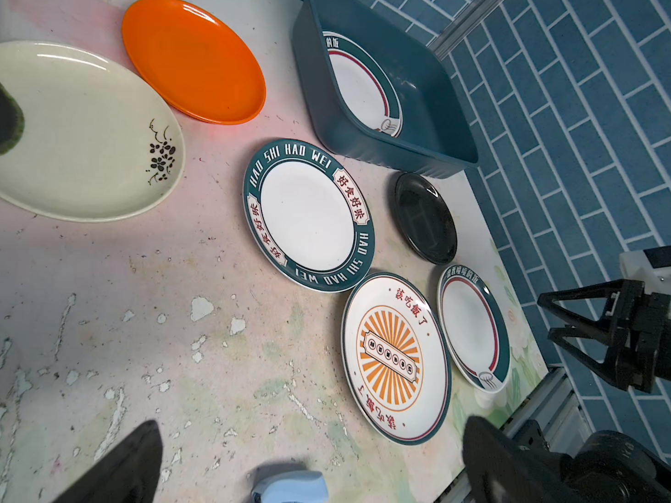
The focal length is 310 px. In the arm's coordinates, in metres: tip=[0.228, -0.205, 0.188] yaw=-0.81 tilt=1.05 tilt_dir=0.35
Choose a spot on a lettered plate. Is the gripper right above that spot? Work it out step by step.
Lettered plate: pixel (306, 207)
Spot straight below the gripper: (167, 423)
Offset right in the image ~ 0.115 m
Offset up in the image ~ 0.212 m
Image right, in the arm's axes = (cos(yaw), sin(yaw)) = (cos(-0.81), sin(-0.81)) = (0.689, -0.724)
Image up, in the arm's axes = (-sin(yaw), cos(yaw)) = (0.724, 0.689)
Move = offset right * image right + offset up * image up = 0.115 * (0.689, -0.724) + 0.212 * (0.724, 0.689) = (0.233, 0.063) m
Goal = tip + move = (0.228, -0.205) + (0.233, 0.063) = (0.461, -0.142) m
Length of the move = sqrt(0.233**2 + 0.063**2) = 0.241 m
Lined up (within 0.02 m)? 0.241 >= 0.02, so no
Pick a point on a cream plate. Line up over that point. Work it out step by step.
Cream plate: pixel (61, 131)
Spot straight below the gripper: (167, 423)
Offset right in the image ~ -0.119 m
Offset up in the image ~ 0.199 m
Image right, in the arm's axes = (cos(yaw), sin(yaw)) = (cos(-0.81), sin(-0.81)) = (0.689, -0.724)
Image up, in the arm's axes = (-sin(yaw), cos(yaw)) = (0.724, 0.689)
Move = offset right * image right + offset up * image up = -0.119 * (0.689, -0.724) + 0.199 * (0.724, 0.689) = (0.062, 0.223) m
Goal = tip + move = (0.228, -0.205) + (0.062, 0.223) = (0.290, 0.018) m
Length of the move = sqrt(0.062**2 + 0.223**2) = 0.231 m
Lined up already (within 0.02 m)? 0.231 >= 0.02, so no
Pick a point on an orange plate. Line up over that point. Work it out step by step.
Orange plate: pixel (192, 58)
Spot straight below the gripper: (167, 423)
Offset right in the image ~ -0.040 m (measured parallel to the ground, though from here the point appears right of the landing spot)
Offset up in the image ~ 0.341 m
Image right, in the arm's axes = (cos(yaw), sin(yaw)) = (cos(-0.81), sin(-0.81)) = (0.689, -0.724)
Image up, in the arm's axes = (-sin(yaw), cos(yaw)) = (0.724, 0.689)
Move = offset right * image right + offset up * image up = -0.040 * (0.689, -0.724) + 0.341 * (0.724, 0.689) = (0.219, 0.264) m
Goal = tip + move = (0.228, -0.205) + (0.219, 0.264) = (0.447, 0.059) m
Length of the move = sqrt(0.219**2 + 0.264**2) = 0.343 m
Lined up already (within 0.02 m)? 0.343 >= 0.02, so no
